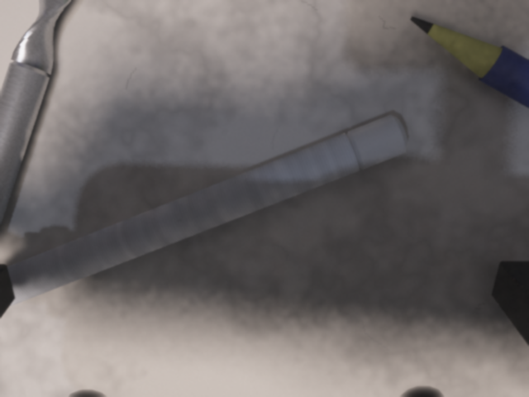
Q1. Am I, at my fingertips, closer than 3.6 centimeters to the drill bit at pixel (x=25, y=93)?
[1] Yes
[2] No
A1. [2] No

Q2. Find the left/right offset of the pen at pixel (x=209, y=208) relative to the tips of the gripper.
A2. Left by 1.0 centimeters

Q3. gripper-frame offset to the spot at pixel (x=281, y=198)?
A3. Right by 0.6 centimeters / up by 1.5 centimeters / forward by 0.8 centimeters

